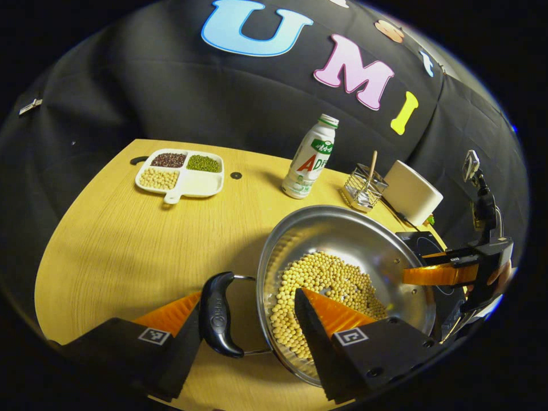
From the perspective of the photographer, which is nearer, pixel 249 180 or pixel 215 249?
pixel 215 249

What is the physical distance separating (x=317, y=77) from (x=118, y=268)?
730 mm

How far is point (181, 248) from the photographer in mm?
197

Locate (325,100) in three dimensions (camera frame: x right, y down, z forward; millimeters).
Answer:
(196, -423, 533)

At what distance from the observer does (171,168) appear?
0.289m

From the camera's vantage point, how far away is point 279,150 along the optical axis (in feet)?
2.070

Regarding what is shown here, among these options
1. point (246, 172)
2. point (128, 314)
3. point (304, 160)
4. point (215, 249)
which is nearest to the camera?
point (128, 314)

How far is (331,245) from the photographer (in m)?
0.270

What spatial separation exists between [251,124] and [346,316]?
0.586 meters

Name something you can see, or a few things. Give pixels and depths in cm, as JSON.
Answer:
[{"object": "desk", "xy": [128, 251], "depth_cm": 15.8}, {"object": "handle", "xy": [218, 314], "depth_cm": 9.4}]

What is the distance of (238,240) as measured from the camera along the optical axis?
9.64 inches

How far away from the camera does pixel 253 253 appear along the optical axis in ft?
0.778

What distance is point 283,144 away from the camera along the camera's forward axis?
2.022 ft

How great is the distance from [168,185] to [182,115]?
0.310 metres

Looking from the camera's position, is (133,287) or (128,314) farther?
(133,287)

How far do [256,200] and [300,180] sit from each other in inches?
3.98

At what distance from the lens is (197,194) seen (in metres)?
0.266

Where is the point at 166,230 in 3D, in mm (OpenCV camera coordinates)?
(-141, 37, 208)
